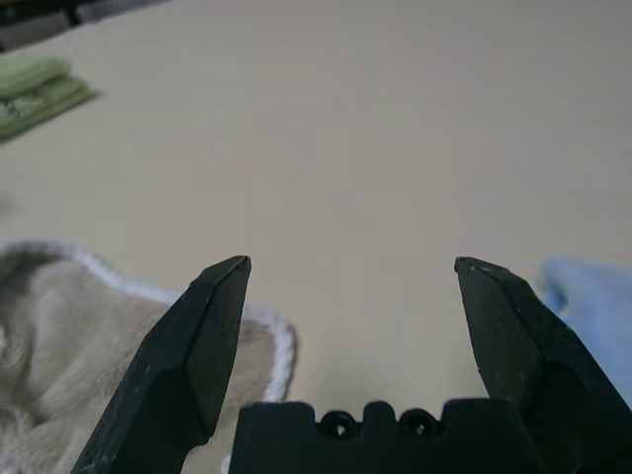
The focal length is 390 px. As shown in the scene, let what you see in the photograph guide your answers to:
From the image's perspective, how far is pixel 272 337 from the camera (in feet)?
0.740

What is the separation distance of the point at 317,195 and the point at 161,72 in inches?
13.61

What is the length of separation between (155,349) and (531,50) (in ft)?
2.038

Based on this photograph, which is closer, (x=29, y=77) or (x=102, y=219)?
(x=102, y=219)

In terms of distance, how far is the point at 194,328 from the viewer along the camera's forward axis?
0.083 m

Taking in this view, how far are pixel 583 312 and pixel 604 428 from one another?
135 millimetres

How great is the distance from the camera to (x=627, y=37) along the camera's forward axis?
53.8cm

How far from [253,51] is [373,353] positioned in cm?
49.5

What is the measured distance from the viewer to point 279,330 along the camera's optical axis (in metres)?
0.228

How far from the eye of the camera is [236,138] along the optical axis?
38.8 centimetres

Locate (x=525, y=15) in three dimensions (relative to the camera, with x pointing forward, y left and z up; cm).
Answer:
(61.8, -34.8, 36.2)

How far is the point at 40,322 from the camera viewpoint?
8.84 inches

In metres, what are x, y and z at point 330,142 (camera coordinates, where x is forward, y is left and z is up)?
(0.377, -0.019, 0.093)

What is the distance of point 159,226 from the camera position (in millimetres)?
296

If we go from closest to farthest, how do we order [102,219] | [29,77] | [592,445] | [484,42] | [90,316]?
[592,445] < [90,316] < [102,219] < [29,77] < [484,42]

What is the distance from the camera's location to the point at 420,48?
541mm

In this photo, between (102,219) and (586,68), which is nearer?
(102,219)

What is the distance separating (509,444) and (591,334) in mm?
144

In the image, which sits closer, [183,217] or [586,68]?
[183,217]

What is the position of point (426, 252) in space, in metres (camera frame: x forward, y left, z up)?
(0.270, -0.080, -0.010)

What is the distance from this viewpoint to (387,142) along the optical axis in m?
0.374

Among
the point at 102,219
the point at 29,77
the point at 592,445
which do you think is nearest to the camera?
the point at 592,445

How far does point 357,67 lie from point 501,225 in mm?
316
